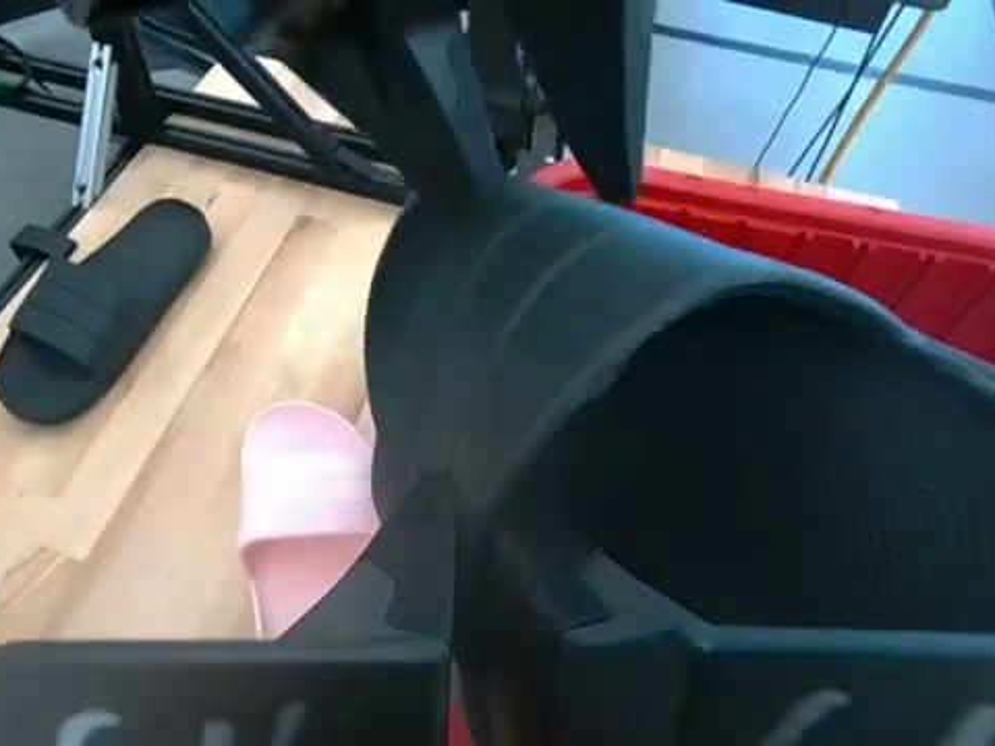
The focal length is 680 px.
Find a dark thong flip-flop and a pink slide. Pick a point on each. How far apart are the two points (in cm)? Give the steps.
Dark thong flip-flop: pixel (98, 301), depth ≈ 53.1 cm
Pink slide: pixel (309, 521), depth ≈ 42.3 cm
Difference across the image ≈ 23.5 cm
Depth difference = 53.1 - 42.3 = 10.8 cm
Total distance = sqrt(difference across the image^2 + depth difference^2) = sqrt(23.5^2 + 10.8^2) = 25.9 cm
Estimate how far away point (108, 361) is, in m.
0.53
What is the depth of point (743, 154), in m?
2.07
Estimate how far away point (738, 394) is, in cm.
12.6
